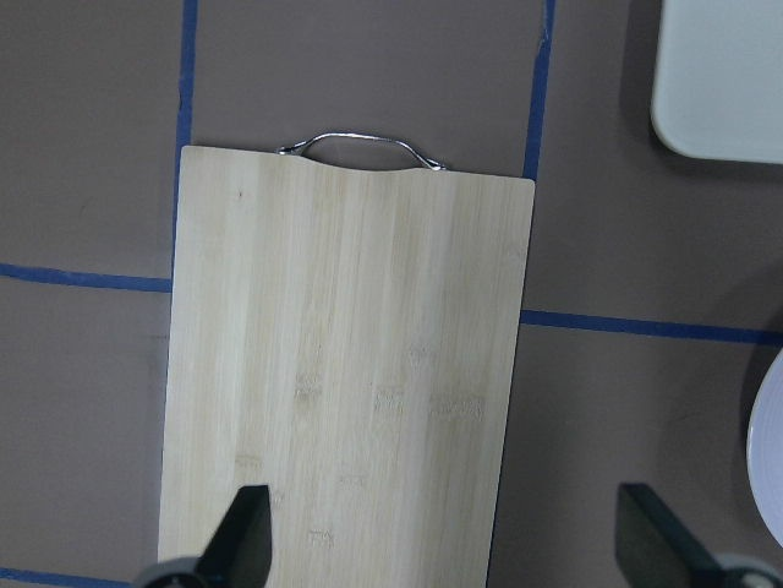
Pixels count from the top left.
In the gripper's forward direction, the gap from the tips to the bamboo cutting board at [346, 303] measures 24.0 centimeters.
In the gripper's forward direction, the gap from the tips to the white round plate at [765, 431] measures 21.0 centimeters.
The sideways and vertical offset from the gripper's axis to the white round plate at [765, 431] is 23.0 centimeters to the right and 5.6 centimeters down.
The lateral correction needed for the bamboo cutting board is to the left.
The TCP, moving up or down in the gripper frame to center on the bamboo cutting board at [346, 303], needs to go 2.6 centimeters up.
